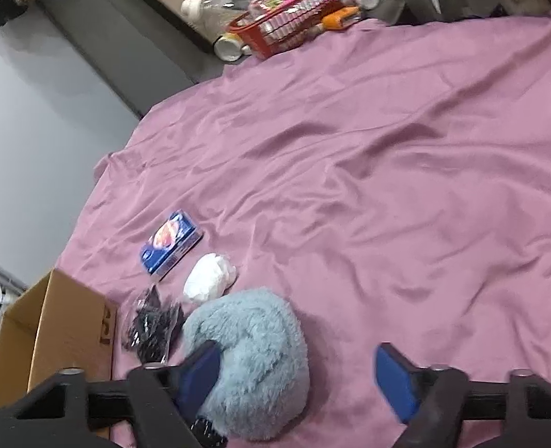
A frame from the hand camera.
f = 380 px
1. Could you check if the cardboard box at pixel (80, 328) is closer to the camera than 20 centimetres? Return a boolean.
false
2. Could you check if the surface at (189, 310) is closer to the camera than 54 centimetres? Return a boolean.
true
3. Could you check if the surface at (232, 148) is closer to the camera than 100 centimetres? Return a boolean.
true
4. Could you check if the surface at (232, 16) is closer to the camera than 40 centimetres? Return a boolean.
false
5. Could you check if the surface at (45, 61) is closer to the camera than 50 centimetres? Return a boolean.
false
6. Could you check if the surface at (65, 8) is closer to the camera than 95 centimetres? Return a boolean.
false
